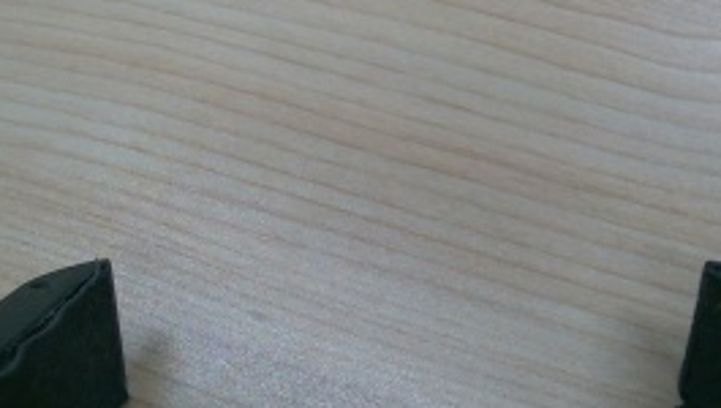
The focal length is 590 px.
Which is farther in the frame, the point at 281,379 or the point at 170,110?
the point at 170,110

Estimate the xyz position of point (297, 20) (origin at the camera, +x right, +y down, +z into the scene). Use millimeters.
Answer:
(-14, -41, 135)

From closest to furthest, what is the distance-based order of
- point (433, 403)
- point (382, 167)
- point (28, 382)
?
point (28, 382) < point (433, 403) < point (382, 167)

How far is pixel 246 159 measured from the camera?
11.6cm

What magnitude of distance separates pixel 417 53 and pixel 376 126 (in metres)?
0.022

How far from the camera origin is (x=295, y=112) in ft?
0.399

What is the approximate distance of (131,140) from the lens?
4.61 inches

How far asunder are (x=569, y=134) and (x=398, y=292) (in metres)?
0.050

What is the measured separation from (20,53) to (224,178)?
0.185ft

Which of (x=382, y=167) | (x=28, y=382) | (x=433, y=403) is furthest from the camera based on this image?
(x=382, y=167)

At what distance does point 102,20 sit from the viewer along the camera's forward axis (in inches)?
5.23

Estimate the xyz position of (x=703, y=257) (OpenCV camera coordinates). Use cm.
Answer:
(6.3, 1.0, 10.9)

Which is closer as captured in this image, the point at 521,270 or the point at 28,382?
the point at 28,382

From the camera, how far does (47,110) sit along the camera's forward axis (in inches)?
4.73

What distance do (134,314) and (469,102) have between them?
0.077 m

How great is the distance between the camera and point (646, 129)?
4.83 inches

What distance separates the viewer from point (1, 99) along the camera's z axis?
12.1cm

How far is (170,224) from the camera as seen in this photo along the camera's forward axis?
0.108 metres

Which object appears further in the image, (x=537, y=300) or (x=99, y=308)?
(x=537, y=300)

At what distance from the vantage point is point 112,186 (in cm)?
11.2

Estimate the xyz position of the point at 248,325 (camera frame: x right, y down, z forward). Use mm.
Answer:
(-19, 21, 99)
